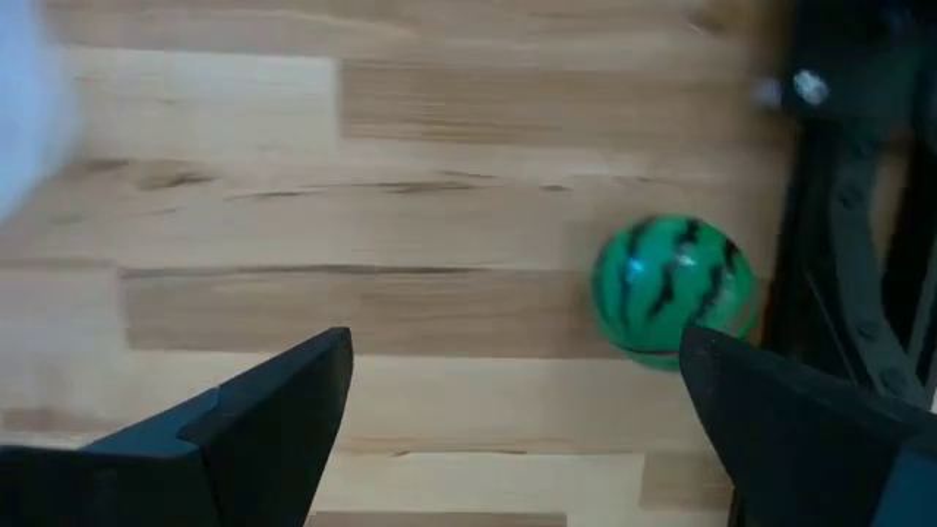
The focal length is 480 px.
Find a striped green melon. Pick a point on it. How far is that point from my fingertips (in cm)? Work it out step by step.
Where the fingertips would meet: at (525, 346), depth ≈ 10.9 cm
Striped green melon: at (674, 286), depth ≈ 17.1 cm
Forward = object depth - fingertip depth = 17.1 - 10.9 = 6.2 cm
Right of the fingertips ≈ 6.0 cm
Down from the fingertips ≈ -1.1 cm
Straight-line distance = sqrt(forward^2 + right^2 + down^2) = sqrt(6.2^2 + 6.0^2 + (-1.1)^2) = 8.7 cm
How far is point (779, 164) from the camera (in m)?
0.218
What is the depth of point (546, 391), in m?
0.240
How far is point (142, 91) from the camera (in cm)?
19.6
